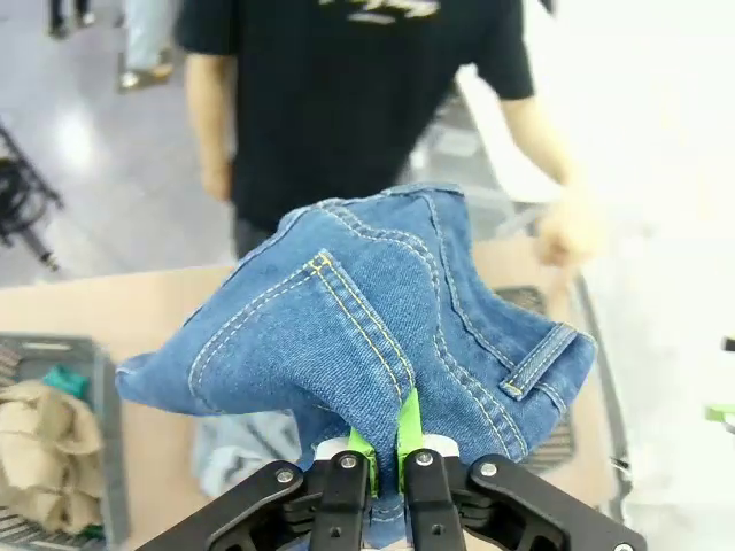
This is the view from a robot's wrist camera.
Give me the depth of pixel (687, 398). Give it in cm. 128.6
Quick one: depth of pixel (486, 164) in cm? 202.8
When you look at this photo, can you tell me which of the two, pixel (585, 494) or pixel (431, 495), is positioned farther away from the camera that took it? pixel (585, 494)
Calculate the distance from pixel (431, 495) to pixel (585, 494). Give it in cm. 80.3
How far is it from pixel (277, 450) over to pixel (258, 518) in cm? 49.0
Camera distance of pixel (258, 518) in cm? 8.4
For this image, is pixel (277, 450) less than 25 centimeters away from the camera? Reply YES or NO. NO
